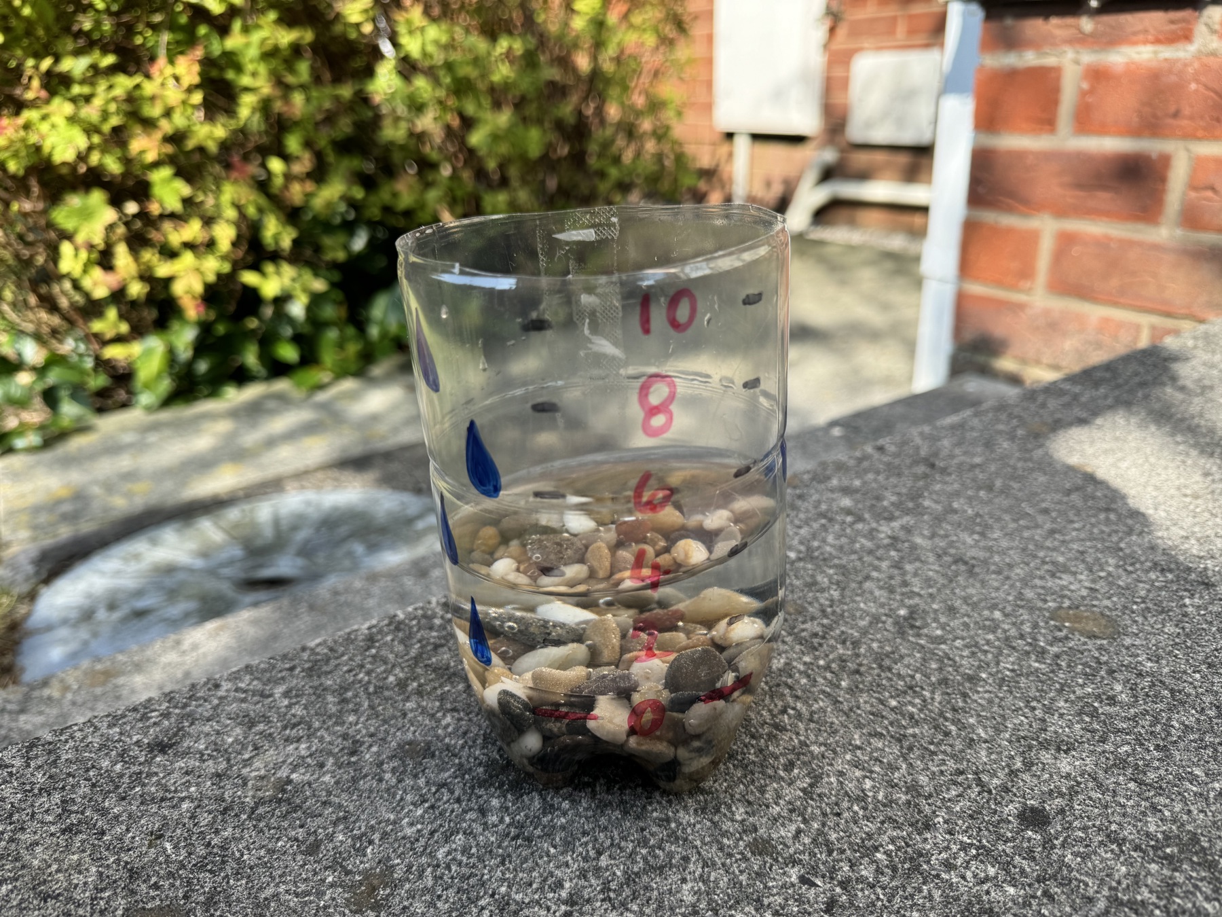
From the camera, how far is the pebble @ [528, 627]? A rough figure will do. 13 inches
